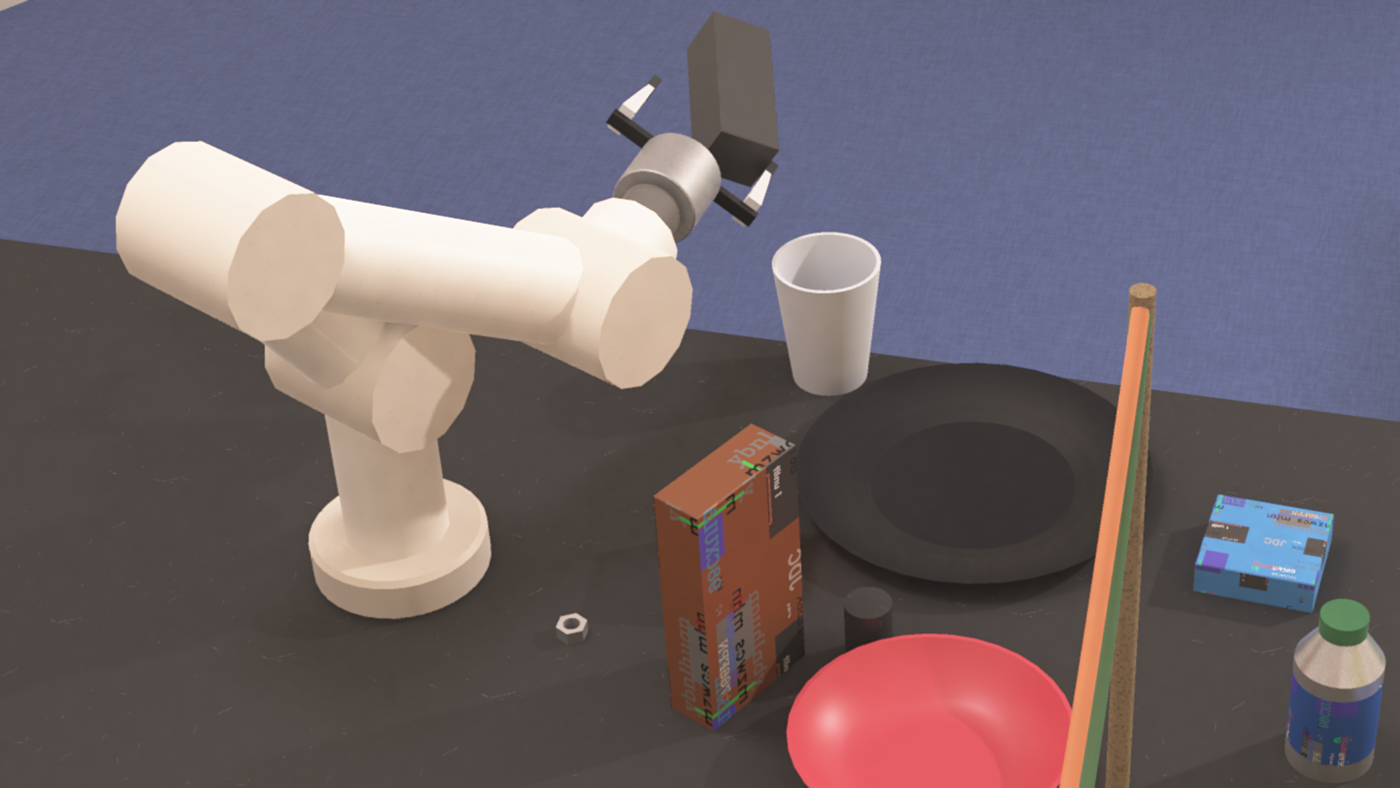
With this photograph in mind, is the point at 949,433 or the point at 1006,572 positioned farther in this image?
the point at 949,433

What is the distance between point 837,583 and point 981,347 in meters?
1.759

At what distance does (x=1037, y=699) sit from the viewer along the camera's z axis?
1731 millimetres

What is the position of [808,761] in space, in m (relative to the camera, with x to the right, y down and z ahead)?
(0.070, 0.236, 1.698)

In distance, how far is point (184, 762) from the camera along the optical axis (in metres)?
1.763

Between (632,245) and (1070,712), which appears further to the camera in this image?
(632,245)

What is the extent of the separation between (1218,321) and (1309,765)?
198.1 centimetres

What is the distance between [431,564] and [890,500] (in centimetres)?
33.9

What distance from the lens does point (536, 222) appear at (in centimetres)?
184.2

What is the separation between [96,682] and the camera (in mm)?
1832

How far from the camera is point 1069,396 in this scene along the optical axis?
200.5 cm

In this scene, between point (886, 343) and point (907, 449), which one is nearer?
point (907, 449)

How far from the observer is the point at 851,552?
1.868 m

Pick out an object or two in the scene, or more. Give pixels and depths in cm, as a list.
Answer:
- box [730,575]: 170.2 cm
- bottle [1335,696]: 164.5 cm

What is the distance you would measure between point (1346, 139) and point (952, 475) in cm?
220.5

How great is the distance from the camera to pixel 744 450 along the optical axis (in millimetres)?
1701

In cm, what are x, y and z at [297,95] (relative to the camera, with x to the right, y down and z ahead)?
(-64.7, -48.0, 425.5)

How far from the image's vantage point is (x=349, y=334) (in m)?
1.726
